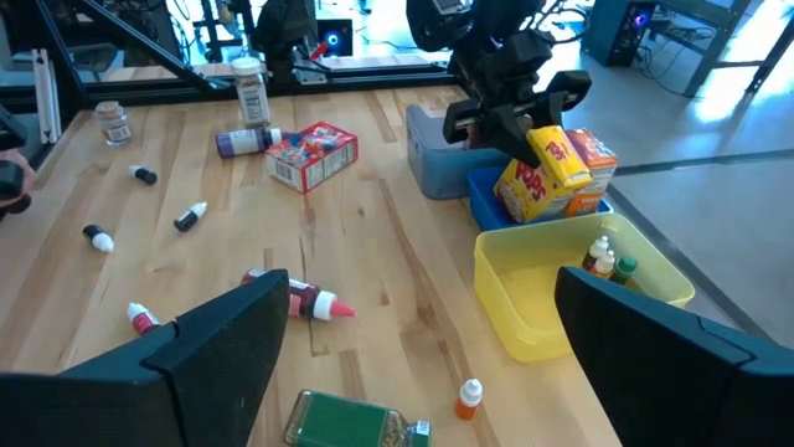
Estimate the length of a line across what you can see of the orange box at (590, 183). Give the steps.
Actual size ≈ 8.9 cm
Edges: (589, 212), (592, 134)
Size in the image = √((592 − 589)² + (212 − 134)²) = 78 px
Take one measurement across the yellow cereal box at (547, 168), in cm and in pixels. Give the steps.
Actual size ≈ 10.4 cm
Edges: (510, 211), (570, 143)
Size in the image = √((570 − 510)² + (211 − 143)²) = 91 px
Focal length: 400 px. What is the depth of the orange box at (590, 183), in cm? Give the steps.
Depth = focal length × actual size ÷ size in the image = 400 × 8.9 ÷ 78 = 45.6 cm
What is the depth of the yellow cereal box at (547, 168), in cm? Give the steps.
Depth = focal length × actual size ÷ size in the image = 400 × 10.4 ÷ 91 = 45.7 cm
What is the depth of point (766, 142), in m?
2.437
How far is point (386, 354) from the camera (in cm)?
38.5
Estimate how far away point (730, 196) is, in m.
2.007
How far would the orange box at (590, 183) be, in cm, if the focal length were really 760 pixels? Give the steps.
Depth = focal length × actual size ÷ size in the image = 760 × 8.9 ÷ 78 = 86.7 cm
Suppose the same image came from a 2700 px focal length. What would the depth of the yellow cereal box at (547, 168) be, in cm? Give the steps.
Depth = focal length × actual size ÷ size in the image = 2700 × 10.4 ÷ 91 = 308.6 cm
